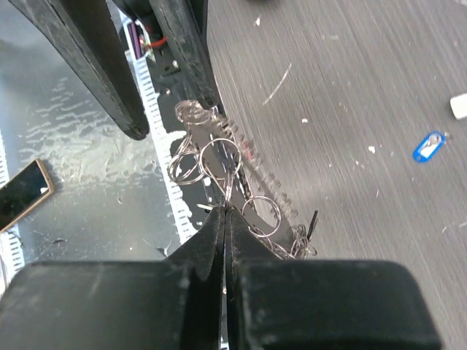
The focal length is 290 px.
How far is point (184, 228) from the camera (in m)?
0.478
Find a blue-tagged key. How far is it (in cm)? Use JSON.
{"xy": [435, 140], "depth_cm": 39.5}
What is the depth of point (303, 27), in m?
0.457
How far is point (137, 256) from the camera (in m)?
0.495
